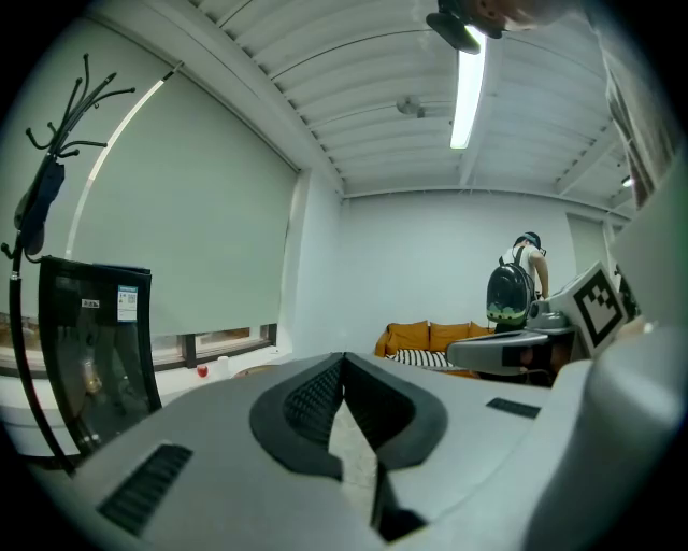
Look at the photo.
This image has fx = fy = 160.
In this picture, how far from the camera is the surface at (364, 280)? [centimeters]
approx. 249.8 centimeters
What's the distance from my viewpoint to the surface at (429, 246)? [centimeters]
approx. 224.1 centimeters
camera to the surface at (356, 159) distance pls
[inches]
approx. 81.5 inches
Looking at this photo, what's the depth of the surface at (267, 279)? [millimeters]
approx. 1548 millimeters
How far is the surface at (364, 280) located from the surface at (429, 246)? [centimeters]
approx. 110.0 centimeters
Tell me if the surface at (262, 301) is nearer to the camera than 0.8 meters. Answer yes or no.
no
